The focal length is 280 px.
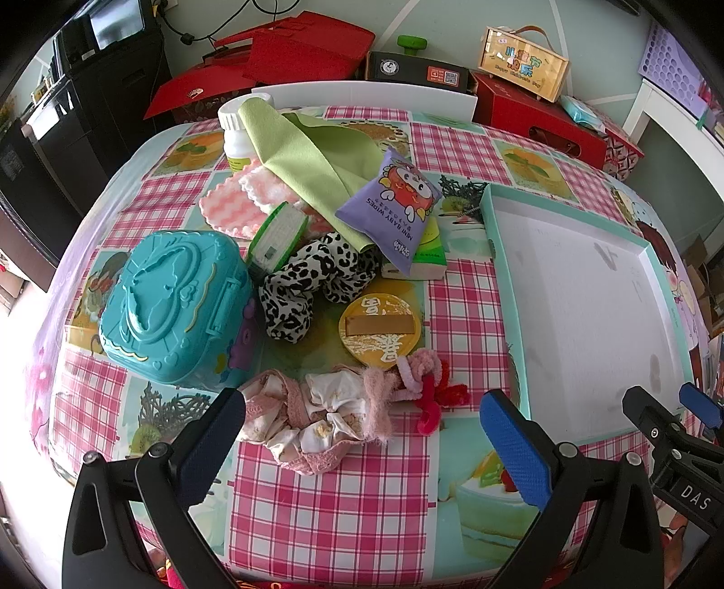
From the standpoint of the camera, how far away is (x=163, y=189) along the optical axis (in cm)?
26.6

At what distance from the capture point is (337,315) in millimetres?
197

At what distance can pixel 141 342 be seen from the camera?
96 mm

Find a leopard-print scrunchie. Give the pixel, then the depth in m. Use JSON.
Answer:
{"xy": [312, 281], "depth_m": 0.157}

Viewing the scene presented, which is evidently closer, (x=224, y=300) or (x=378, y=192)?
(x=224, y=300)

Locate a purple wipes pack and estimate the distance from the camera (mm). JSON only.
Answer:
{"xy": [390, 204], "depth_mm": 177}

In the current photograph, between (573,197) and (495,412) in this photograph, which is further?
(573,197)

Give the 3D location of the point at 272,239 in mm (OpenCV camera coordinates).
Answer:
(-52, -42, 154)

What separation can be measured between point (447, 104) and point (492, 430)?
0.497 metres

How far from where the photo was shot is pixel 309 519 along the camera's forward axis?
13.2 centimetres

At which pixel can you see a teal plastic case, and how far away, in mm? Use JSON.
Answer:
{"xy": [171, 308], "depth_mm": 102}

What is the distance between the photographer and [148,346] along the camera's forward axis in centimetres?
9.6

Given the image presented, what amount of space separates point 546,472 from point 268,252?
0.162m

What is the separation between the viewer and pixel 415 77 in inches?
13.29

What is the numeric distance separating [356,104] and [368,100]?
2.2cm

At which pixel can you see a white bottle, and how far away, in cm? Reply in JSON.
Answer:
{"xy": [235, 132], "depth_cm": 18.2}

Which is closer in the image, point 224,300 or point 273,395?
point 224,300

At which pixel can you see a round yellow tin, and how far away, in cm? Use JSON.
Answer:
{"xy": [380, 326], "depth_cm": 17.4}

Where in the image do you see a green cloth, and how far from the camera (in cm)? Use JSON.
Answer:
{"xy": [308, 153], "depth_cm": 18.6}

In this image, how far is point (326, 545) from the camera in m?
0.122

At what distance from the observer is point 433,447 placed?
156 mm

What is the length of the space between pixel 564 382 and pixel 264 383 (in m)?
0.217

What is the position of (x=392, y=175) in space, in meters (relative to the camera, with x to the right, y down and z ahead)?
(0.023, -0.097, 0.180)
